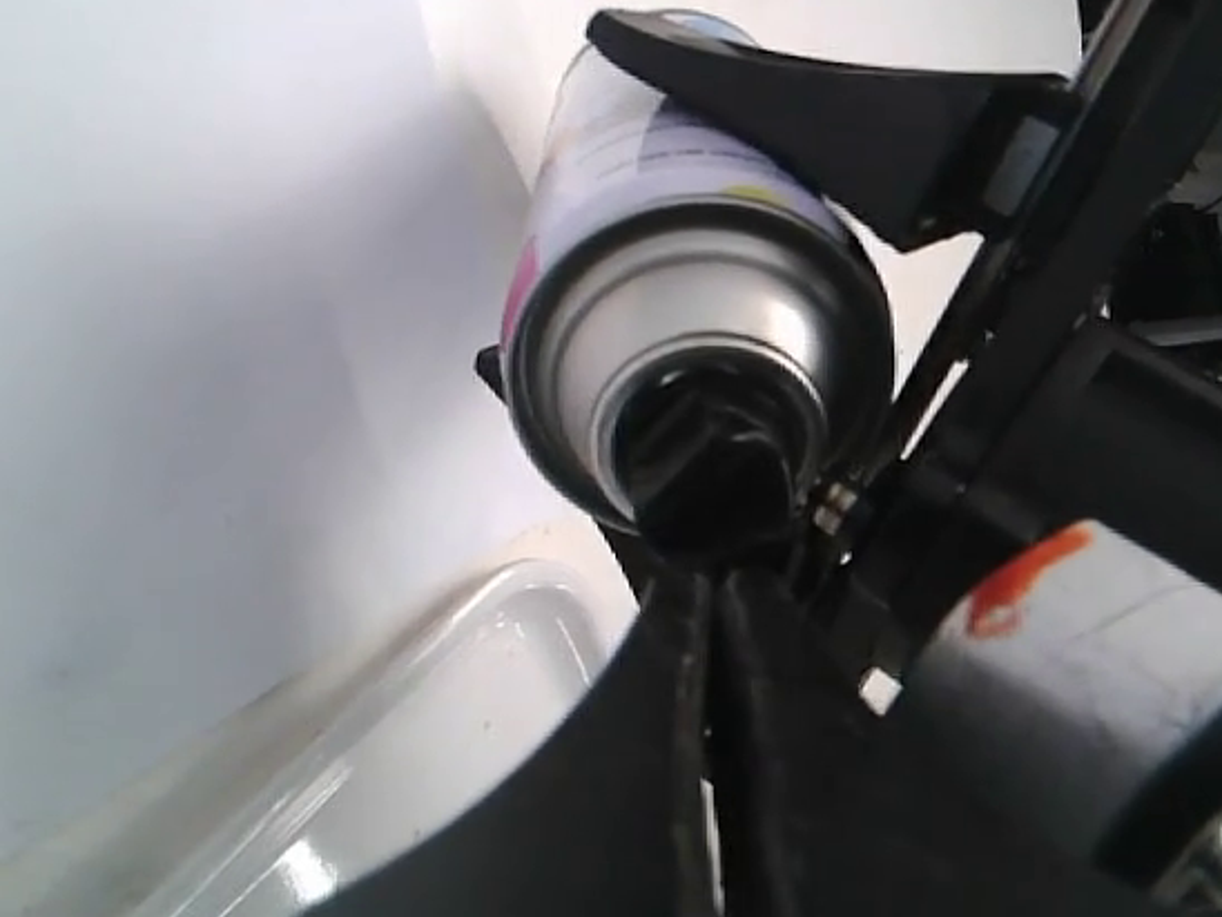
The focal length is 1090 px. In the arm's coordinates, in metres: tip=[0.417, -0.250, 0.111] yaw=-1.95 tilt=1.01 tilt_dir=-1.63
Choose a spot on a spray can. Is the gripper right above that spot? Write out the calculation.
Spray can: at (696, 329)
Going straight down, the gripper lands at: (67, 545)
Error right in the image ≈ 0.013 m
Error up in the image ≈ 0.040 m
Image right, in the arm's axes = (cos(yaw), sin(yaw)) = (cos(-1.95), sin(-1.95)) = (-0.370, -0.929)
Image up, in the arm's axes = (-sin(yaw), cos(yaw)) = (0.929, -0.370)
Move = error right × image right + error up × image up = 0.013 × (-0.370, -0.929) + 0.040 × (0.929, -0.370) = (0.032, -0.027) m
New position = tip + move = (0.417, -0.250) + (0.032, -0.027) = (0.449, -0.277) m
Length of the move = √(0.032² + (-0.027)²) = 0.042 m
Lined up (within 0.02 m)? 0.042 ≥ 0.02, so no
